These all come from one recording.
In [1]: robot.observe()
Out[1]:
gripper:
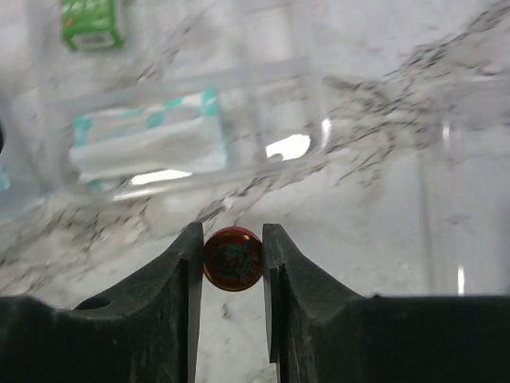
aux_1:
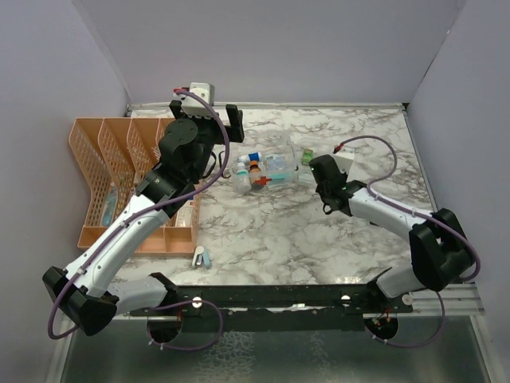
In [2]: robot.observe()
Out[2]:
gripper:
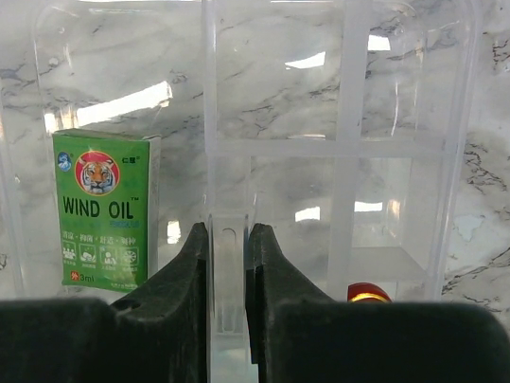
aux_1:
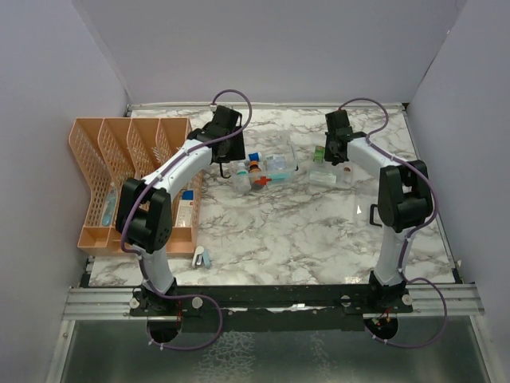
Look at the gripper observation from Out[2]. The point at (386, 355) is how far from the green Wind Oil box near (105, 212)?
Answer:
11.6 cm.
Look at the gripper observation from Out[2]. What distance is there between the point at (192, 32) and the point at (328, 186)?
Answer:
9.6 cm.
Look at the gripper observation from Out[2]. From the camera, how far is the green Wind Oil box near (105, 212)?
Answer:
12.9 cm.
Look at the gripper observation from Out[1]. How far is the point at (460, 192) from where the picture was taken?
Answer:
22.2 cm.
